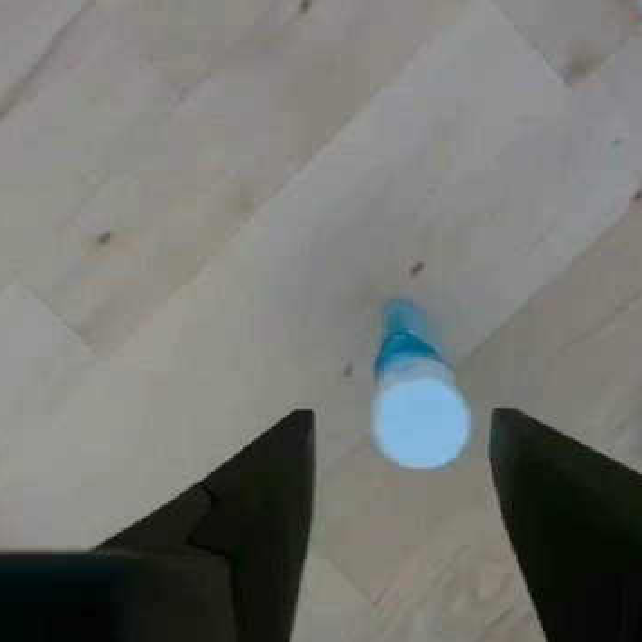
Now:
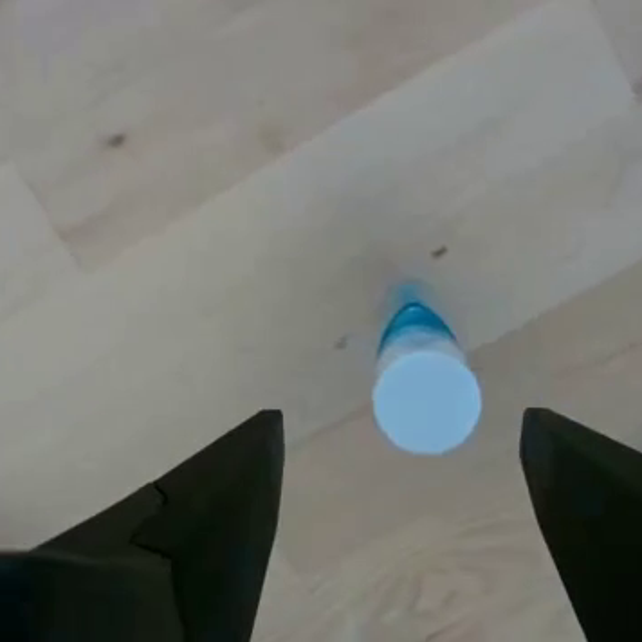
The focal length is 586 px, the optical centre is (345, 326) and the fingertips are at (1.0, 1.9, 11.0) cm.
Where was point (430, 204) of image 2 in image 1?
[398, 226]
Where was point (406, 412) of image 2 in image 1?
[405, 436]
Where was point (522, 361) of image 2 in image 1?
[518, 349]
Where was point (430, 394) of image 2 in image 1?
[422, 416]
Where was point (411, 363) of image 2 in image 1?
[400, 391]
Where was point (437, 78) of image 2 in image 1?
[378, 109]
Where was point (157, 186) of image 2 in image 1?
[150, 269]
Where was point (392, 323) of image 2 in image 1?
[381, 353]
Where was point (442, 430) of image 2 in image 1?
[439, 446]
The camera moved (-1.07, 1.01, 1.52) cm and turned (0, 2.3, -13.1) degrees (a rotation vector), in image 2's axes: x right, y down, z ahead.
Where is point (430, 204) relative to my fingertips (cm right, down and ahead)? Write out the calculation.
Match in image 1: (398, 226)
Lens distortion: small
Without the rotation = (398, 226) rotated by (0, -2.3, 13.1) degrees = (396, 238)
Shift in x = 396 - 430 = -34 px
Pixels from centre = 396 - 345 = 51 px
Depth = (focal length × move right - pixels from centre × move ahead) / shift = (586 × (-1.07) - 51 × 1.52) / (-34) = (-627.02 - 77.52) / (-34) = -704.54 / (-34) = 20.7 cm
Right of the camera = (x - centre x) × depth / focal length = (430 - 345) × 20.7 / 586 = 3.0 cm
Down from the camera = (y - centre y) × depth / focal length = (204 - 326) × 20.7 / 586 = -4.3 cm
Offset = (right, down, depth) - fingertips = (3.0, -4.3, 20.7) - (1.0, 1.9, 11.0) = (2.0, -6.2, 9.7) cm
Between the fingers? no
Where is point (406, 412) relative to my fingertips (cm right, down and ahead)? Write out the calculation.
Match in image 1: (405, 436)
Lens distortion: small
Without the rotation = (405, 436) rotated by (0, -2.3, 13.1) degrees = (355, 444)
Shift in x = 355 - 406 = -51 px
Pixels from centre = 355 - 345 = 10 px
Depth = (focal length × move right - pixels from centre × move ahead) / shift = (586 × (-1.07) - 10 × 1.52) / (-51) = (-627.02 - 15.2) / (-51) = -642.22 / (-51) = 12.6 cm
Right of the camera = (x - centre x) × depth / focal length = (406 - 345) × 12.6 / 586 = 1.3 cm
Down from the camera = (y - centre y) × depth / focal length = (412 - 326) × 12.6 / 586 = 1.8 cm
Offset = (right, down, depth) - fingertips = (1.3, 1.8, 12.6) - (1.0, 1.9, 11.0) = (0.3, -0.1, 1.6) cm
Between the fingers? no
